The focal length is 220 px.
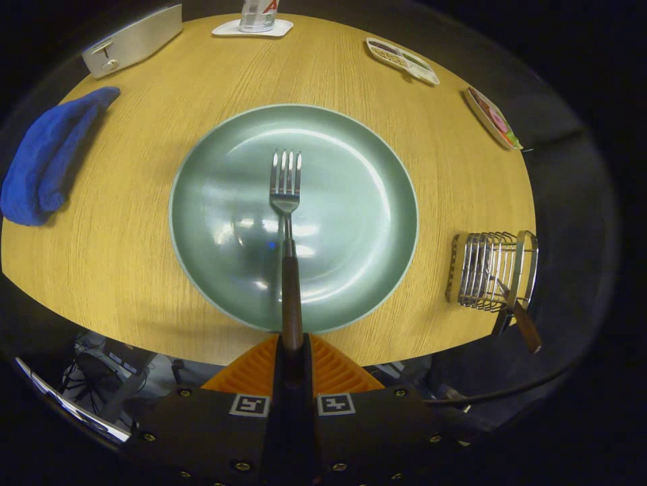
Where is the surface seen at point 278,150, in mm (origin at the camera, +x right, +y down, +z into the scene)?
(-37, -92, 170)

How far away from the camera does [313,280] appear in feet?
0.59

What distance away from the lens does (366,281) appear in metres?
0.19

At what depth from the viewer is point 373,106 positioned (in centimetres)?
22.3

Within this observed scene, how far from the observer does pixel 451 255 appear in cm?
24.9

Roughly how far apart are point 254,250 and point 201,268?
0.04 metres

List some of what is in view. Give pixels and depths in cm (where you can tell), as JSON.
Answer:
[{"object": "silver rectangular box", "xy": [133, 40]}, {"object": "brown-handled utensil", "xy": [524, 324]}, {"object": "chrome wire cutlery holder", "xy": [483, 270]}, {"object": "crumpled blue cloth", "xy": [45, 162]}, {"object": "steel fork", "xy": [286, 202], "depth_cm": 16.8}]

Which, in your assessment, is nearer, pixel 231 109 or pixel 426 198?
pixel 231 109

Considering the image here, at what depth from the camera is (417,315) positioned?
0.758 feet

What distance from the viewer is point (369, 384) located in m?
0.08

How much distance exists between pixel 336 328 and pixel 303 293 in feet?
0.14

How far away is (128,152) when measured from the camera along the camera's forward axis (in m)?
0.14

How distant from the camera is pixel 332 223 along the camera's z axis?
0.19m

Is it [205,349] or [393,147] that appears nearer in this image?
[205,349]

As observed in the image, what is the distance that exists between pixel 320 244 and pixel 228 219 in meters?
0.08

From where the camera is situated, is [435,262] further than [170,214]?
Yes

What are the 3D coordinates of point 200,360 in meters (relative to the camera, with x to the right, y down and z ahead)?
(-0.117, 0.134, 0.157)
